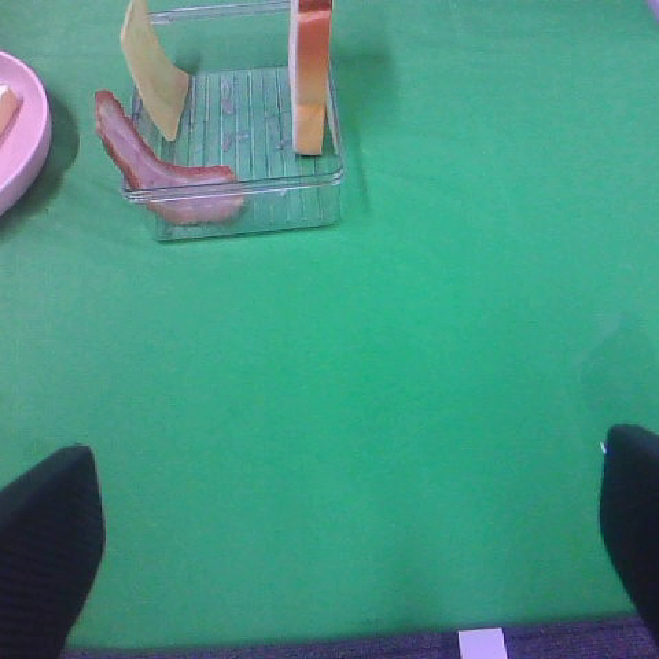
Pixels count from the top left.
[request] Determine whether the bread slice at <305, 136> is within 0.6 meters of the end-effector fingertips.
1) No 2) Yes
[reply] 2)
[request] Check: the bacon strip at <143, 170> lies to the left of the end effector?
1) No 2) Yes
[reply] 2)
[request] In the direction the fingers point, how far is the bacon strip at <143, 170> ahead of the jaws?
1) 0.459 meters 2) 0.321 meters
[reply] 2)
